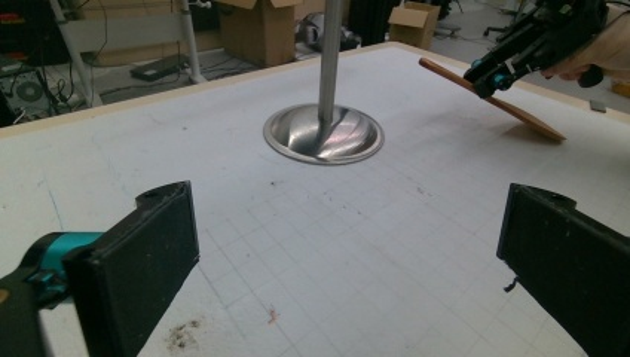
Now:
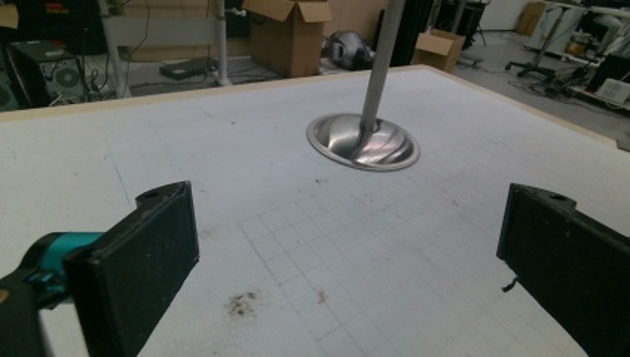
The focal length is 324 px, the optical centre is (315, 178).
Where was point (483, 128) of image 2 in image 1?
[452, 104]
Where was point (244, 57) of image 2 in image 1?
[217, 50]
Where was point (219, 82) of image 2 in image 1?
[193, 79]
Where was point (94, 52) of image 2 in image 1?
[56, 62]
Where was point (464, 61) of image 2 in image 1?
[442, 32]
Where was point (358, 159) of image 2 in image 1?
[319, 154]
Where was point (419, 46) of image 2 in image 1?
[394, 21]
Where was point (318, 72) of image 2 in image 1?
[294, 58]
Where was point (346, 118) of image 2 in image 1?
[307, 110]
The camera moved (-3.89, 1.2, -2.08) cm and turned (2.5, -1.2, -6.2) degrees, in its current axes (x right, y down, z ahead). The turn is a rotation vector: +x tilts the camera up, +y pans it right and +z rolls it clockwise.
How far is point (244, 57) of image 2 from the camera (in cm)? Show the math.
In image 1: (217, 50)
Lens distortion: small
With the camera's turn undone = (217, 50) rotated by (-2.5, 1.2, 6.2) degrees = (239, 58)
Parallax in x = 239 − 244 = -5 px, too small to triangulate
Depth ≈ 264.4 cm
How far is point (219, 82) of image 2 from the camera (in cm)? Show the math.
In image 1: (193, 79)
Lens distortion: small
With the camera's turn undone = (193, 79) rotated by (-2.5, 1.2, 6.2) degrees = (213, 83)
Parallax in x = 213 − 219 = -6 px, too small to triangulate
Depth ≈ 207.6 cm
